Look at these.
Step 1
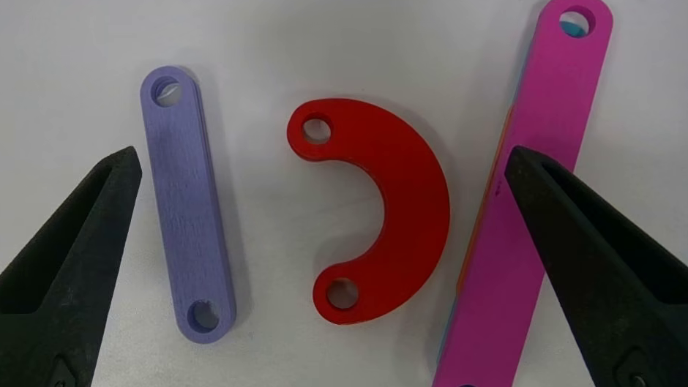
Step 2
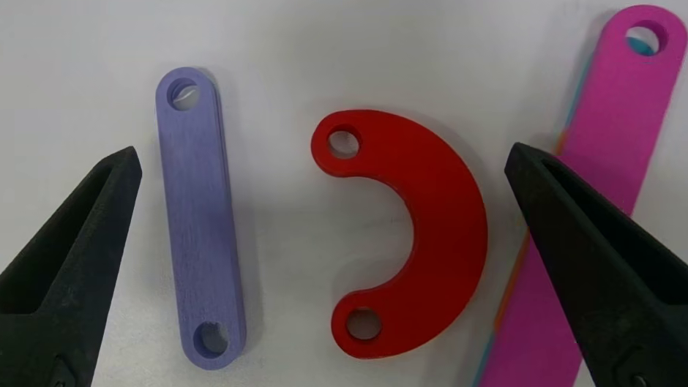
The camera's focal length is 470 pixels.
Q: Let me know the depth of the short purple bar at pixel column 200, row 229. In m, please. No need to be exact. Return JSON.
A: {"answer_m": 0.13}
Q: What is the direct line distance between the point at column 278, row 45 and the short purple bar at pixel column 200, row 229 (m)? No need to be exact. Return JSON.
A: {"answer_m": 0.06}
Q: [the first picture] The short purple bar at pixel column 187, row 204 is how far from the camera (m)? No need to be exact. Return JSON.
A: {"answer_m": 0.14}
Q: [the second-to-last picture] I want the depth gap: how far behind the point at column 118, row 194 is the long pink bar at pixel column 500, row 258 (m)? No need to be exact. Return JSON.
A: {"answer_m": 0.04}
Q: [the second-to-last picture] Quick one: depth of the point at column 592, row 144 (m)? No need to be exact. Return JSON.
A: {"answer_m": 0.15}
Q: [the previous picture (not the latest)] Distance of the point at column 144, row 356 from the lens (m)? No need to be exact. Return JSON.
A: {"answer_m": 0.15}
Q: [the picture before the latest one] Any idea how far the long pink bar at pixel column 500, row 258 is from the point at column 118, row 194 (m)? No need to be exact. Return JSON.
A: {"answer_m": 0.11}
